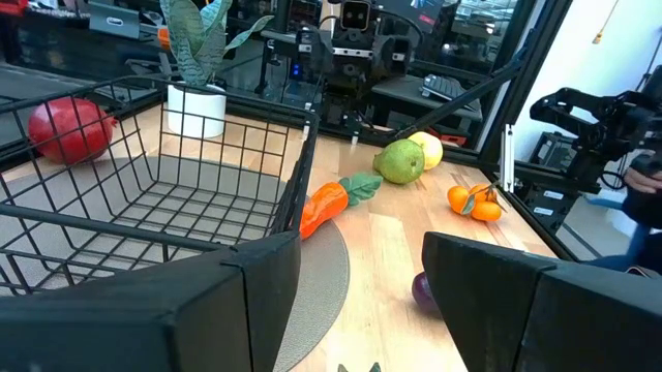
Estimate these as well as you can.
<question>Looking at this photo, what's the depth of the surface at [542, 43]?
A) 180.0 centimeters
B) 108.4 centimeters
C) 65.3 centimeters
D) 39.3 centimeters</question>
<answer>C</answer>
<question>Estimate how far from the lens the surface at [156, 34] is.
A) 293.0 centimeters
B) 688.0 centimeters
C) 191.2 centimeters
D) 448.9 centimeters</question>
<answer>C</answer>
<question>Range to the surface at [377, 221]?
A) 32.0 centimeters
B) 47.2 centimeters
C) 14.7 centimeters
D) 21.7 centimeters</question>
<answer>B</answer>
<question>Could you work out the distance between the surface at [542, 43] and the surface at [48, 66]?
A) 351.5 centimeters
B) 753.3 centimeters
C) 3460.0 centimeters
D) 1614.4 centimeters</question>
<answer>A</answer>
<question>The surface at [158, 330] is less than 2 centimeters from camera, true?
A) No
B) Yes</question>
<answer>A</answer>
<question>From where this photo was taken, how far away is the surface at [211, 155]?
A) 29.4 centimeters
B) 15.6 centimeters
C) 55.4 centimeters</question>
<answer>C</answer>
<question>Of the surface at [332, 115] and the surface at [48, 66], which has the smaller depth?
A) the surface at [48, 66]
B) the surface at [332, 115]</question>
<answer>B</answer>
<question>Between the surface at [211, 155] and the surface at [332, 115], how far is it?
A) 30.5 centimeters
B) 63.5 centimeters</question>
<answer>A</answer>
